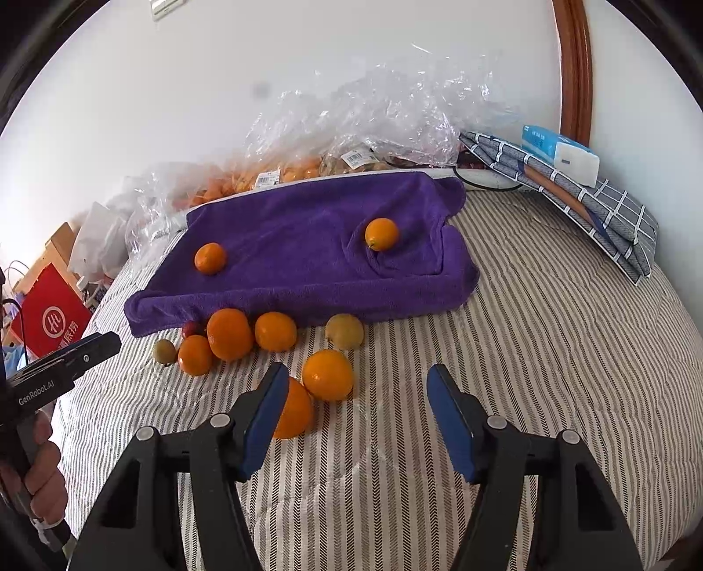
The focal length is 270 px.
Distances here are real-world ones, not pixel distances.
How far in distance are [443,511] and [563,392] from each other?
0.116m

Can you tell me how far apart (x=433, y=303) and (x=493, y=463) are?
0.482ft

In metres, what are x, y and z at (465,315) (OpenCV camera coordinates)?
(0.087, 0.013, 0.206)

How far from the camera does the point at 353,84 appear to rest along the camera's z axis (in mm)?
358

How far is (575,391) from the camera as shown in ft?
0.460

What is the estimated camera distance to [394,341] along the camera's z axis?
0.201 metres

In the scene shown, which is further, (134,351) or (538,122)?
(538,122)

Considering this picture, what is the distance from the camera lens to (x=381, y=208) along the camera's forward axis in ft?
0.981

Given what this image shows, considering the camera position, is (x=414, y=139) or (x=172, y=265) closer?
(x=172, y=265)

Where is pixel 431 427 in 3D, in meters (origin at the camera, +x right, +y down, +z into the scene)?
(0.047, 0.081, 0.151)

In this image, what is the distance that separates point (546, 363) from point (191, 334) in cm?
29.8

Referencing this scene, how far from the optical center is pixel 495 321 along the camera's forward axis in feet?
0.644

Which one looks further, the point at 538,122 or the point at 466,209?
the point at 538,122

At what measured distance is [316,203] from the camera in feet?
1.121

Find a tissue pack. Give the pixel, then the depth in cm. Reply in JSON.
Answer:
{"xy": [560, 153], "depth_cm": 26.1}

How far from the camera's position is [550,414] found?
0.135m

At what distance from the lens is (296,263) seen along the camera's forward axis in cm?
27.6

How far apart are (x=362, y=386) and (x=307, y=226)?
210 mm

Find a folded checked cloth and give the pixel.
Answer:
(592, 211)
